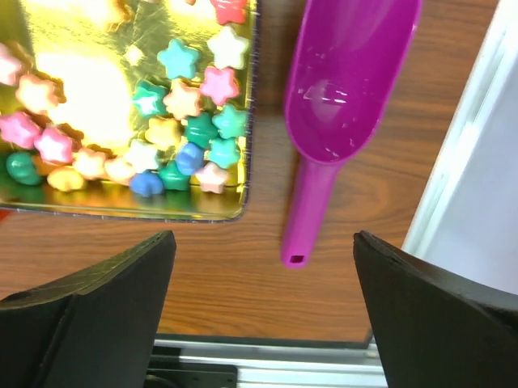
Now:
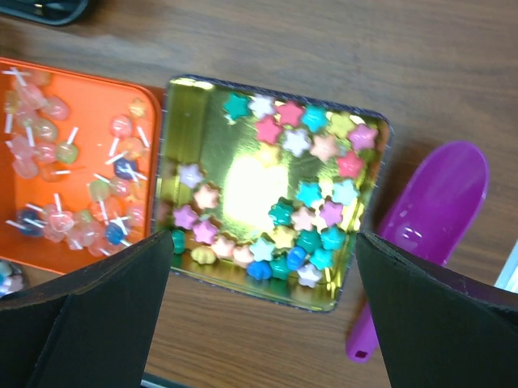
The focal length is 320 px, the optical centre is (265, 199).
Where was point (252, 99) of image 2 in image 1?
out of view
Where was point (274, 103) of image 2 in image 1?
out of view
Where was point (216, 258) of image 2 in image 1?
[86, 180]
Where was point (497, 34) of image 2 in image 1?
out of view
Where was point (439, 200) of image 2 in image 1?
[360, 31]
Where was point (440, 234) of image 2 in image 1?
[367, 84]
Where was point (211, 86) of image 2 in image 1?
out of view
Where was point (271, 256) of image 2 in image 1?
[157, 163]
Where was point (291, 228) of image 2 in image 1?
[170, 118]
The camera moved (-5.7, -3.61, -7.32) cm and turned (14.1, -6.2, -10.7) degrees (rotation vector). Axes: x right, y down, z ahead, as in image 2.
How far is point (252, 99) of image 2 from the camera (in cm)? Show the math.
Match in image 1: out of view, so can't triangulate
Estimated depth ≈ 26.6 cm
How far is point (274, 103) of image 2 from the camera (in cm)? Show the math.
Match in image 1: out of view, so can't triangulate
Estimated depth ≈ 26.4 cm
